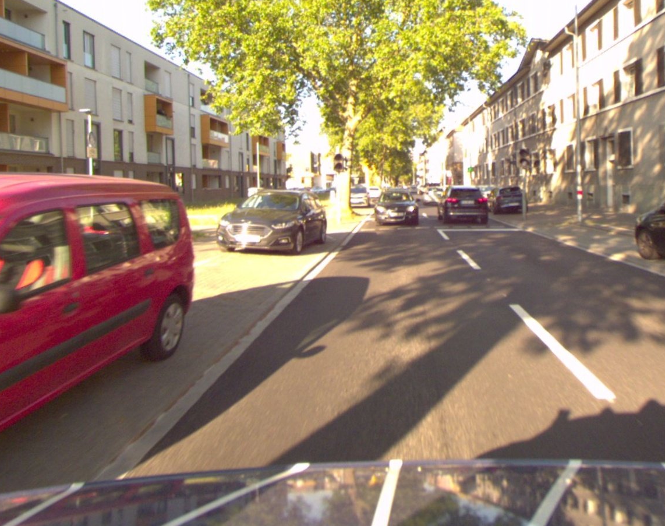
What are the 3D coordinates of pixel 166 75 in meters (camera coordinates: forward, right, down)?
(46.37, -14.03, -16.38)

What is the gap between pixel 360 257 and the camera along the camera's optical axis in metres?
13.0

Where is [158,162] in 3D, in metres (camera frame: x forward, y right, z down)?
(45.68, -14.17, -8.59)

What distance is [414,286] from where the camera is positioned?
8819 millimetres

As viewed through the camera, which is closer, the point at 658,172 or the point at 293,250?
the point at 293,250

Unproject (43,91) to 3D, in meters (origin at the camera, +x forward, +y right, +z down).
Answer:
(29.61, -15.21, -9.34)

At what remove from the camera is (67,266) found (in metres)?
3.78

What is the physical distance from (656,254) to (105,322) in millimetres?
9332

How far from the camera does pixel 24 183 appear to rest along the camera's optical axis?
32596 millimetres

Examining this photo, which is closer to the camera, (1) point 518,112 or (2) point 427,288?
(2) point 427,288

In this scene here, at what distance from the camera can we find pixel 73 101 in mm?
33712

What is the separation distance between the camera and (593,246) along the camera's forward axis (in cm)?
1315

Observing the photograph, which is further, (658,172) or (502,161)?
(502,161)

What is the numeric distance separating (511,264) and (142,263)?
803cm

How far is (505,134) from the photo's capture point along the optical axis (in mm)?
45136

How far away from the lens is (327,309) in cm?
765

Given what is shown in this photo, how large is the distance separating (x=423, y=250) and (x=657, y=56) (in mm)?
12905

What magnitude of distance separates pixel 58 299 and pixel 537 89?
119 feet

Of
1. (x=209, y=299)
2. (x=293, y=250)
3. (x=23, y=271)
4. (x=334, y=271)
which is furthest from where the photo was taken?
(x=293, y=250)

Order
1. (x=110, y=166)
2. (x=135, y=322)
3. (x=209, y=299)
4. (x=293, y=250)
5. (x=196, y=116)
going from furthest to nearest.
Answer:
(x=196, y=116)
(x=110, y=166)
(x=293, y=250)
(x=209, y=299)
(x=135, y=322)

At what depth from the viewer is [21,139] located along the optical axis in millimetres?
29891

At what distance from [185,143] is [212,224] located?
31.2 m

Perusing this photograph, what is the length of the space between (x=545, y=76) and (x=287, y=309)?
99.1 feet
